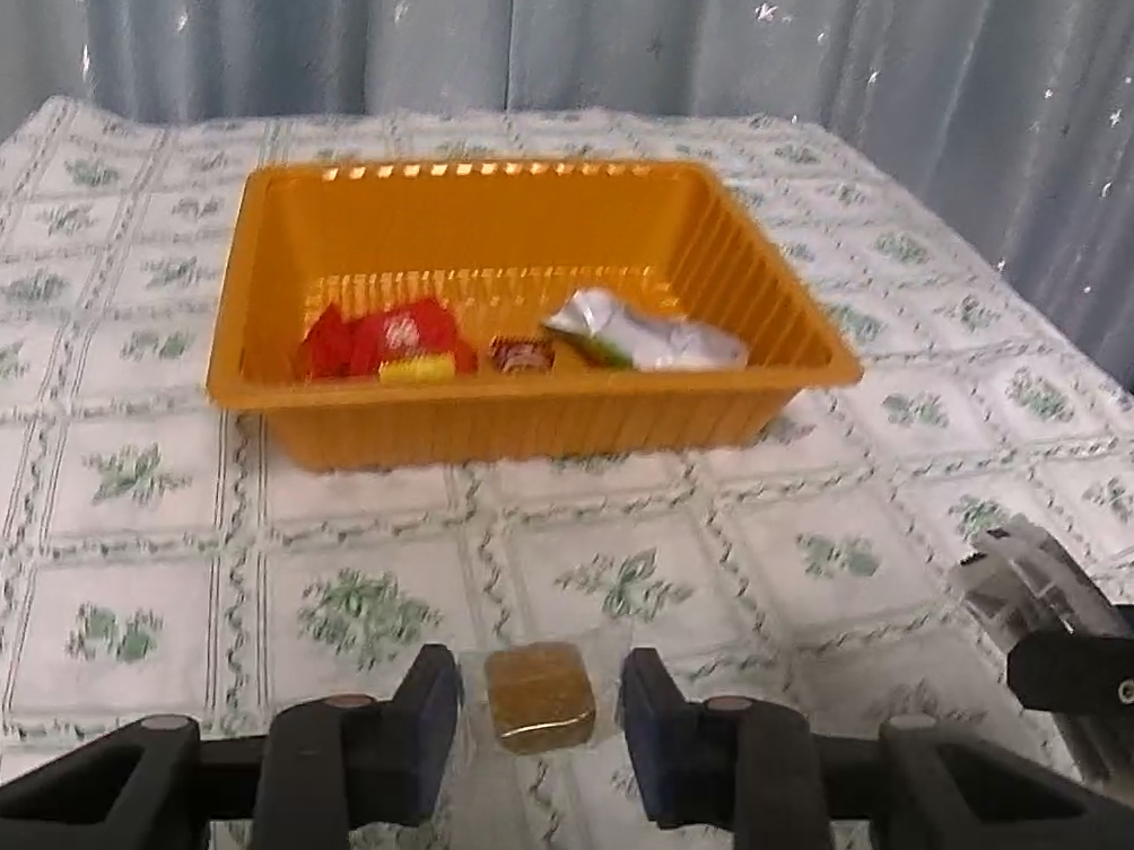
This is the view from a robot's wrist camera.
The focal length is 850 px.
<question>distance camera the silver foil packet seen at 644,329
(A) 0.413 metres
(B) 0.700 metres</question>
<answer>A</answer>
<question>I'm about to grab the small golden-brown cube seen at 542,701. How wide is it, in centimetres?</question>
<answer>2.0 centimetres.</answer>
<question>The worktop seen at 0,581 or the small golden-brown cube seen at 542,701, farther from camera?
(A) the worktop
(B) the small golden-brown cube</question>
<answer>A</answer>
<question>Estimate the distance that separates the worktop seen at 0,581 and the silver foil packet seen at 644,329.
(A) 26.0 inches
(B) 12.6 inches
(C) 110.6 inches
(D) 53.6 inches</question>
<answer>B</answer>
